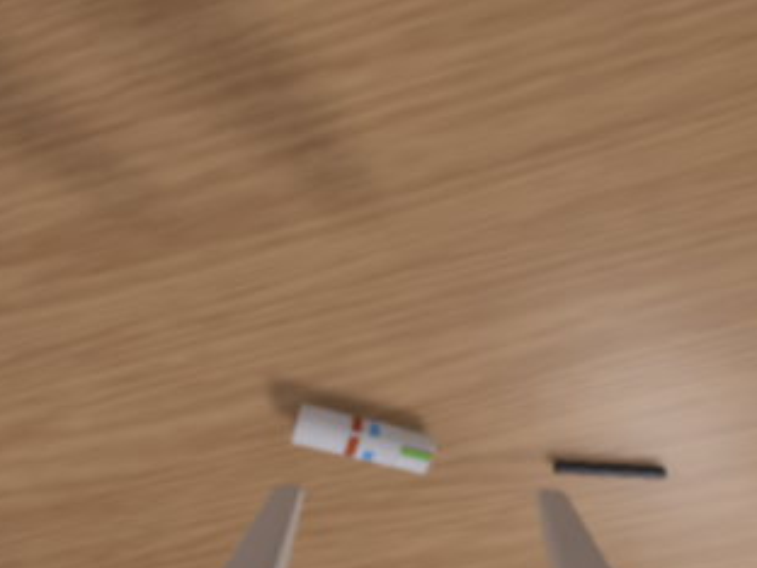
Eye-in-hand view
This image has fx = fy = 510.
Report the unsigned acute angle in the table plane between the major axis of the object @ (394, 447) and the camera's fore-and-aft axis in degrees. 78 degrees
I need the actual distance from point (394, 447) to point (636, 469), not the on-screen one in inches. 3.9 in
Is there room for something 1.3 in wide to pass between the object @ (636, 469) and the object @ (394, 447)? yes
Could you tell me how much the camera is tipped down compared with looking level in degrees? 68 degrees
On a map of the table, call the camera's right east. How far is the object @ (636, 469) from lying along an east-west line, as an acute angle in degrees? 4 degrees
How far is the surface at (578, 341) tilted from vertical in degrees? 90 degrees
